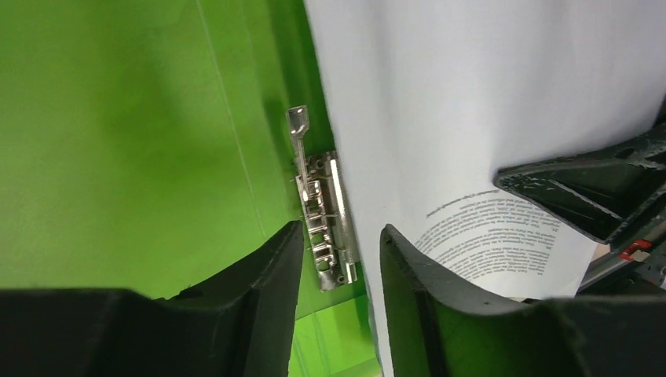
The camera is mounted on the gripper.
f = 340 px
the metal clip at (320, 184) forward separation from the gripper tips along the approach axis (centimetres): 5.4
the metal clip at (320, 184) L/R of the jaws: left
